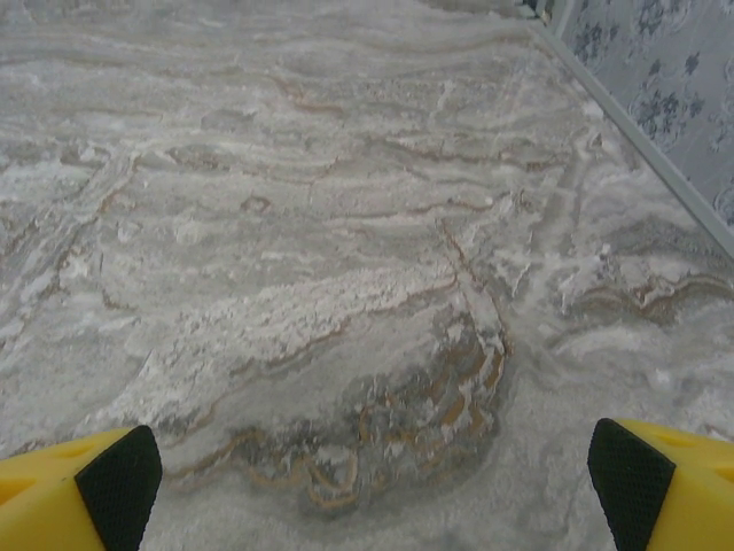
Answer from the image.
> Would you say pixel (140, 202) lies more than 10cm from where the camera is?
Yes
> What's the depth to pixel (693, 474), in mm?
66mm
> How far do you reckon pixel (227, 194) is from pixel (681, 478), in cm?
22.1cm
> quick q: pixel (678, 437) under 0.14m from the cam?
Yes
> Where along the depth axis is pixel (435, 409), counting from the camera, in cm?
17.3cm
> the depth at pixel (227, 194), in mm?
236mm
